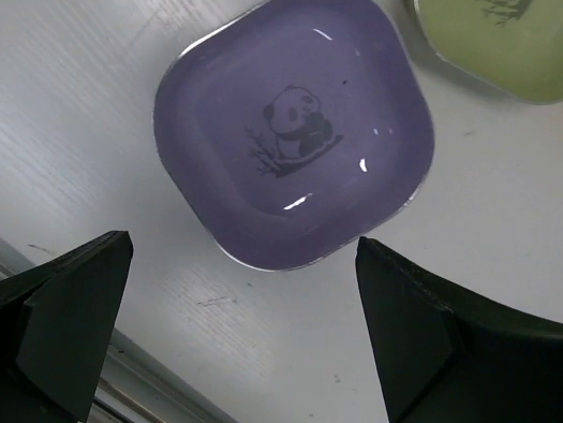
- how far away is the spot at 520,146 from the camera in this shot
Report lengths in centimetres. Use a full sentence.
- The camera is separated from the spot at 520,146 by 30.3 cm.
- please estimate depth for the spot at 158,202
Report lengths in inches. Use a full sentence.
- From where the picture was taken, the spot at 158,202 is about 10.2 in away.
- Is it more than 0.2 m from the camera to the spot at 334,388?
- yes
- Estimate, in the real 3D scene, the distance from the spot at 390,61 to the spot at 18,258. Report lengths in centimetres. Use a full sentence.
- The 3D distance between the spot at 390,61 and the spot at 18,258 comes to 25.2 cm.
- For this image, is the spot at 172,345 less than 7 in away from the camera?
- no
